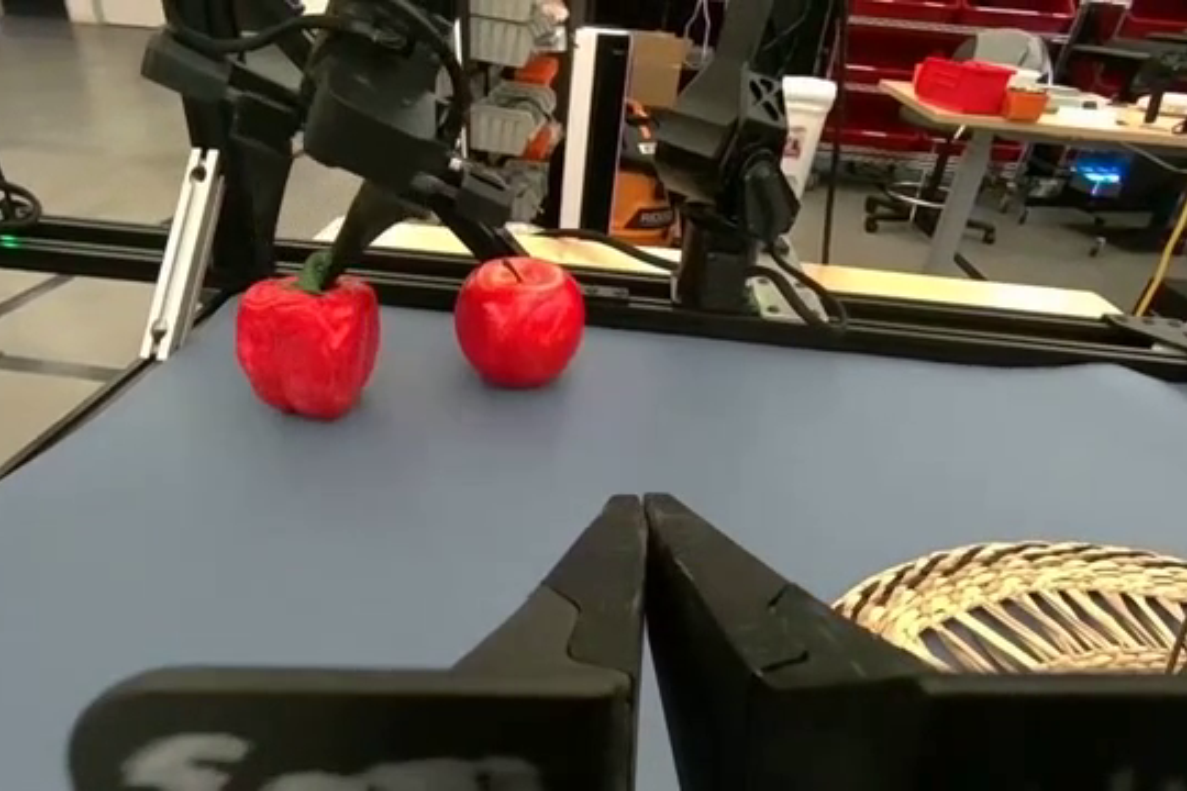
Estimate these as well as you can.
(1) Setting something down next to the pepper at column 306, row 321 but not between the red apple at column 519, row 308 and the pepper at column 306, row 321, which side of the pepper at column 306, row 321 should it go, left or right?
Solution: left
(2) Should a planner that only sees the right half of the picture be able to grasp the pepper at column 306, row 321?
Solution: no
